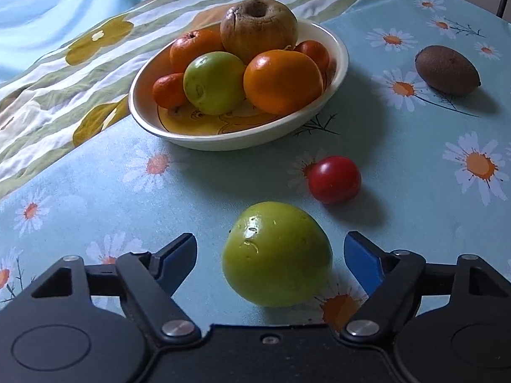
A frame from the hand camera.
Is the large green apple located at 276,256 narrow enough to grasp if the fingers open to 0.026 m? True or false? False
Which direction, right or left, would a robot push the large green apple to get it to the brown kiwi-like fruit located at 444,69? Right
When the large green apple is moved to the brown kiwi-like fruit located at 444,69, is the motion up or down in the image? Up
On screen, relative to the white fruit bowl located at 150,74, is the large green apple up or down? Down
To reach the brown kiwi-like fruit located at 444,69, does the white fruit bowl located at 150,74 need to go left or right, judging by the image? Right
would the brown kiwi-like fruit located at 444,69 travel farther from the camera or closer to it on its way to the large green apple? Closer
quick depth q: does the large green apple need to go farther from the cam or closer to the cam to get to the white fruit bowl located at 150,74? Farther
